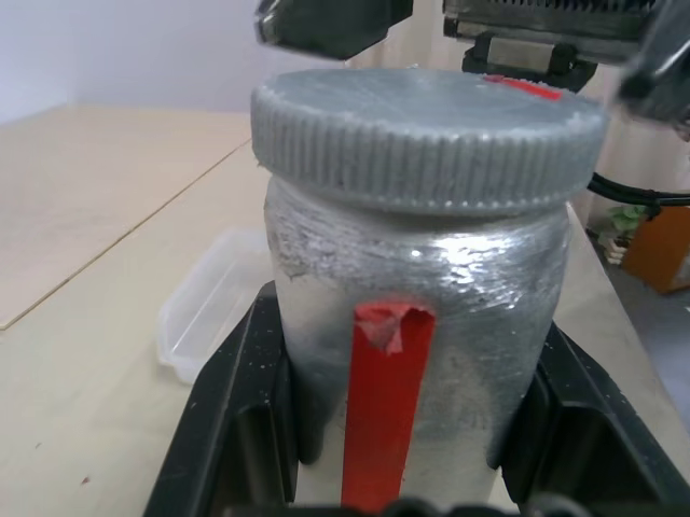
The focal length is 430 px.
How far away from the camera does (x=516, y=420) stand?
0.221ft

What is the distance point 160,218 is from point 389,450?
370mm

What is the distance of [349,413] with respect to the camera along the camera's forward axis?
0.06 metres

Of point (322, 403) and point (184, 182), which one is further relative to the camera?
point (184, 182)

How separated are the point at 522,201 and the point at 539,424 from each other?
0.112 feet

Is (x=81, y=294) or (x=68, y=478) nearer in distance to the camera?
(x=68, y=478)

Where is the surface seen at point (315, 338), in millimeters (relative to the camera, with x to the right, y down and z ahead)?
(-4, 11, 61)

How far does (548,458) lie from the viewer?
6.3 centimetres

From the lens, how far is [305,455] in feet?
0.24

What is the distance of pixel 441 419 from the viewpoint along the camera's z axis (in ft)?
0.20

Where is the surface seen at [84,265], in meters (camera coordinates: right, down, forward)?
(-0.198, 0.004, 0.319)

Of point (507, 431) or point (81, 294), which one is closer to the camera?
point (507, 431)

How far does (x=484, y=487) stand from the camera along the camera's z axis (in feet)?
0.24

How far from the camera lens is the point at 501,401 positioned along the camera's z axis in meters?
0.06

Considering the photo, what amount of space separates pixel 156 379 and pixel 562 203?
22.2 centimetres

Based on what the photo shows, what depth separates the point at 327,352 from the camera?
0.198 ft

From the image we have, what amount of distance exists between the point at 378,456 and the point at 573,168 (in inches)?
1.87
